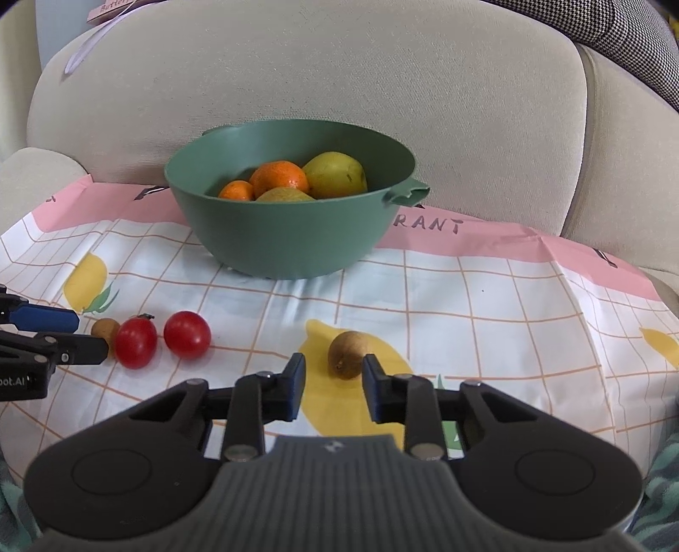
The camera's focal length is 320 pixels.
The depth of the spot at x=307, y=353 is 19.2 cm.
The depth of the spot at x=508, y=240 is 28.2 cm.
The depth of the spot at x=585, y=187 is 31.5 cm.
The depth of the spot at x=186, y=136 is 33.9 cm.
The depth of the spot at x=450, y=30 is 25.9 cm.
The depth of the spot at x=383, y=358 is 19.1 cm.
